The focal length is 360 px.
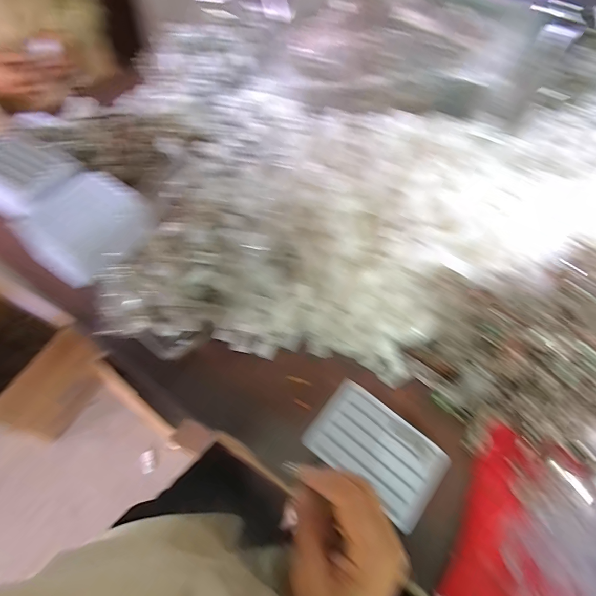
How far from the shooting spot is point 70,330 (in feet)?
2.898

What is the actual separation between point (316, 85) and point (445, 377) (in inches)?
20.02

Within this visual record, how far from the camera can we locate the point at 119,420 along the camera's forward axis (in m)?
1.059

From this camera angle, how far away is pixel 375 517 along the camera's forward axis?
25.7 centimetres

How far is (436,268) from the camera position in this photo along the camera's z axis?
455 millimetres

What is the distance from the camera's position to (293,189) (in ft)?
1.849

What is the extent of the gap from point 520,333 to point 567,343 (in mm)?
45

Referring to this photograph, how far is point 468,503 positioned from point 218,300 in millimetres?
364

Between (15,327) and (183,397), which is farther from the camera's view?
(15,327)

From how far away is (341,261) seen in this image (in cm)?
47.0

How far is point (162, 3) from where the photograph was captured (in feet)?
3.996

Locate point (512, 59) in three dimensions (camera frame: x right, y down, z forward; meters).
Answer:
(0.295, -0.327, 0.495)

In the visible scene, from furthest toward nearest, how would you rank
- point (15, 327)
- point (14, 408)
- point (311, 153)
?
point (15, 327) → point (14, 408) → point (311, 153)

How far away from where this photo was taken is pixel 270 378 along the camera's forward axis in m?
0.456

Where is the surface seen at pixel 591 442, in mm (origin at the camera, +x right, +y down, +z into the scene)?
(331, 163, 406)

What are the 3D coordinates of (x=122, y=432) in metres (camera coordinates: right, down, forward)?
(-0.509, 0.392, 1.046)

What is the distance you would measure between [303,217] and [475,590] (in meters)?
0.475

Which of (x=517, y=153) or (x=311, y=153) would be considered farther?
(x=311, y=153)

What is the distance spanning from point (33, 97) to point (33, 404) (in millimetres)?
684

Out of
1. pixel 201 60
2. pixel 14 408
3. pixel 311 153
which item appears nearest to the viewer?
pixel 311 153

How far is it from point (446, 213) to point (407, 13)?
29.0 centimetres

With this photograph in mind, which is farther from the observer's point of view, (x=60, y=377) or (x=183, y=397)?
(x=60, y=377)

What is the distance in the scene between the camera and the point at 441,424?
0.430m
